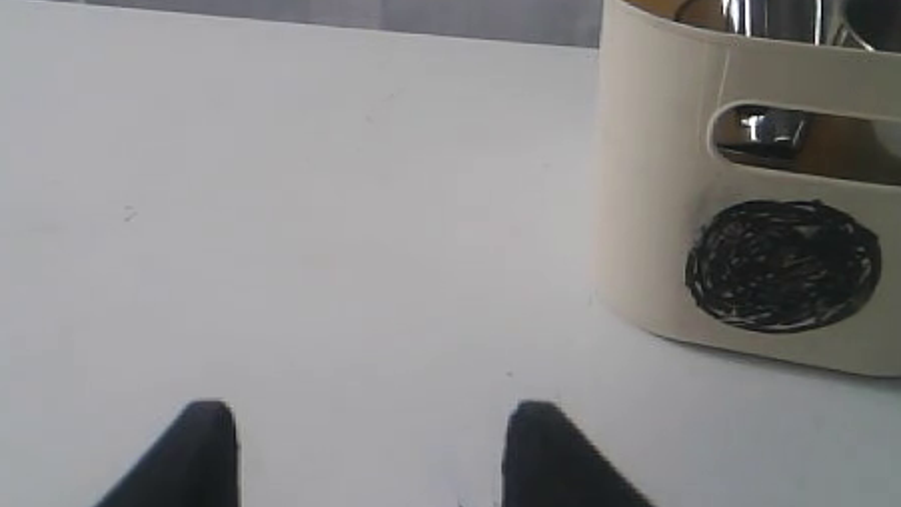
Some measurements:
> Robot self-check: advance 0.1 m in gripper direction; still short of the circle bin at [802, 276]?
Yes.
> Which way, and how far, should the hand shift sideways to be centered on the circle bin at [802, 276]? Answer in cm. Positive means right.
+18.2
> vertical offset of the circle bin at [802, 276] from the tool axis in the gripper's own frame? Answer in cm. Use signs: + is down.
+9.8
